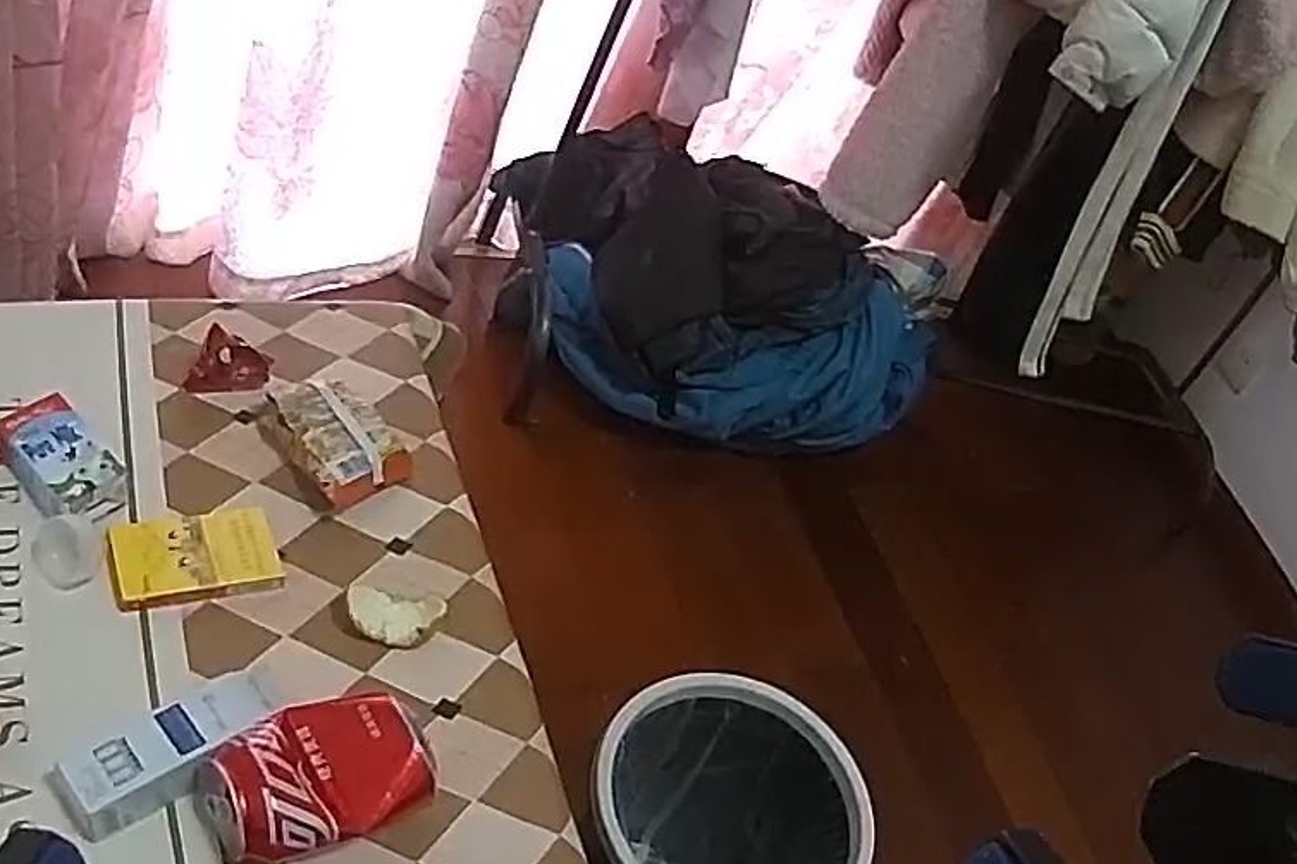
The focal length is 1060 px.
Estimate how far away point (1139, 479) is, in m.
1.879
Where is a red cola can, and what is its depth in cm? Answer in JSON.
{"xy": [317, 773], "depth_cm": 51.4}
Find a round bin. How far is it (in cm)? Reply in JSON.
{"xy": [733, 833], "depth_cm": 98.5}
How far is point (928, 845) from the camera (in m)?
1.179
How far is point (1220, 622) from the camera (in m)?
1.669
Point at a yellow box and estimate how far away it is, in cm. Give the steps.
Position in the image: (191, 558)
Edge pixels: (108, 570), (278, 543)
Apparent span = sqrt((278 - 108)^2 + (570 - 543)^2) = 172 px
Physical span ≈ 10.6 cm
Distance = focal length * physical span / apparent span = 1060 * 10.6 / 172 = 65.3 cm
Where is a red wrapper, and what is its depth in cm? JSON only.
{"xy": [226, 360], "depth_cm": 71.4}
